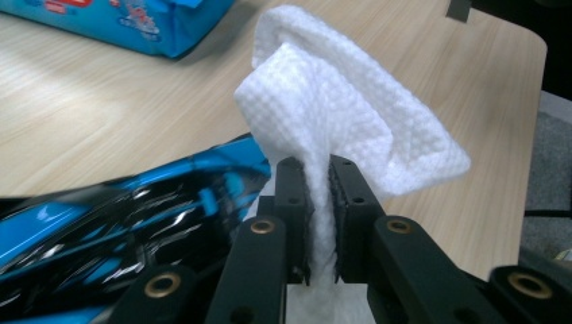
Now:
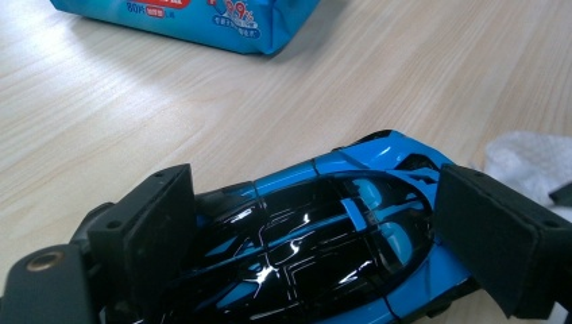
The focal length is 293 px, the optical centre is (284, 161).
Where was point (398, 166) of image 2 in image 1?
[263, 161]
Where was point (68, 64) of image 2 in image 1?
out of view
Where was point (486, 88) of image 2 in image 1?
hidden
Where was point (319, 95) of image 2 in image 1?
[218, 97]
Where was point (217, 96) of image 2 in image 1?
[120, 96]
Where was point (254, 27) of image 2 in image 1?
[155, 32]
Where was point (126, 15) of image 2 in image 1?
[23, 7]
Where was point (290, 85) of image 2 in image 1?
[193, 87]
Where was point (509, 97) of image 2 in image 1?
hidden
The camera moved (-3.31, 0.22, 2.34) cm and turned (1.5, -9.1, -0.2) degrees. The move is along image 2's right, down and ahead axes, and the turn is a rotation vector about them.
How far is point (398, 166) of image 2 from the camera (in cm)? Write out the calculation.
Same point in image 1: (263, 161)
Lens distortion: small
Without the rotation = (263, 161) rotated by (-1.5, 9.1, 0.2) degrees = (310, 169)
Shift in x = 310 - 398 = -88 px
Pixels from centre = 310 - 284 = 26 px
Depth = (focal length * move right - pixels from centre * move ahead) / shift = (293 * (-3.31) - 26 * 2.34) / (-88) = (-969.83 - 60.84) / (-88) = -1030.67 / (-88) = 11.7 cm
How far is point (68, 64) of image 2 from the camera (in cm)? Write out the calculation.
Same point in image 1: out of view, so can't triangulate
Depth by eye: about 19.8 cm
